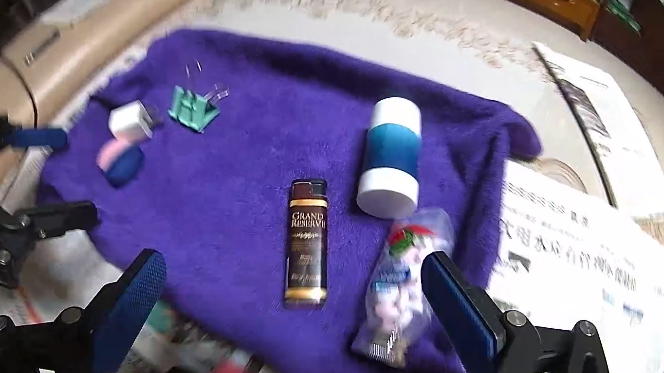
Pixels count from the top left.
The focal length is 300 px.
If every pixel's x is replaced by the image width minus x, which side of the brown lighter does the teal binder clip land on, left or right?
=> right
Treating the image as a 2D array with row 0 at the bottom, is the brown lighter in a lower-numbered row than the white-and-blue cylinder at column 390, row 157?
=> yes
Which way, leftward or rightward in the camera's view, must the teal binder clip be slid to knock into the white-and-blue cylinder at column 390, row 157?
=> rightward
Suppose another picture is butted against this photo's right edge. Is the white charger cube at column 129, row 122 nearer that shared border than the opposite edge?
=> no
Viewing this image upside down (turned, not mirrored), which side of the white charger cube at column 129, row 122 is the brown lighter on, left or right?
=> left
